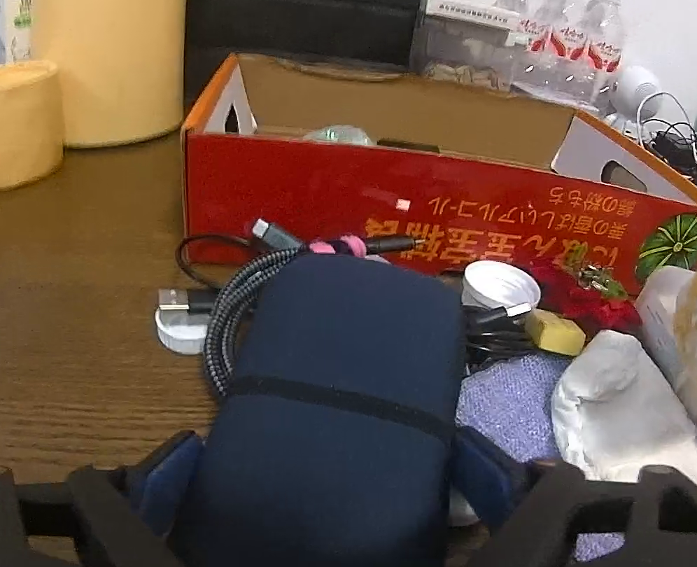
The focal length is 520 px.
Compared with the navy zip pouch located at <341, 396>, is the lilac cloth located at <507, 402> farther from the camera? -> yes
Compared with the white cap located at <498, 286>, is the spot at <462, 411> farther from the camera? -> no
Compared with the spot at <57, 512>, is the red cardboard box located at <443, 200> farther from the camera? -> yes
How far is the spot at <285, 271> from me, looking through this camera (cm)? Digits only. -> 18.6
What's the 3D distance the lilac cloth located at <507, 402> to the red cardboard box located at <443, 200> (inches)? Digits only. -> 4.1
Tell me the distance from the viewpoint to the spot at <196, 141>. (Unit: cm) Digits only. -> 21.9
